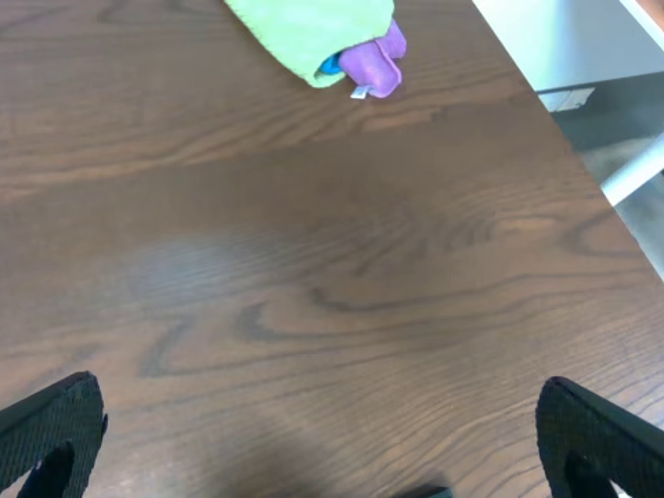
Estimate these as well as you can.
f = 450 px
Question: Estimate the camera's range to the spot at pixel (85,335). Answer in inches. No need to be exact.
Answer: The camera is 16in from the spot at pixel (85,335).

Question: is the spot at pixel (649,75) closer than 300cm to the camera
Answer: Yes

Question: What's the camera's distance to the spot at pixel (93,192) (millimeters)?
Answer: It's about 465mm away.

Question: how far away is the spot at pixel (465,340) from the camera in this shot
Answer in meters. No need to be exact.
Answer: It's about 0.47m away.

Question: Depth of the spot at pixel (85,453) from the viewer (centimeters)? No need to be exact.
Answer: 9cm, roughly.

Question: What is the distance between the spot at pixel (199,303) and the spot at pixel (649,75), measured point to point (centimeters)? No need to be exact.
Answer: Roughly 172cm.

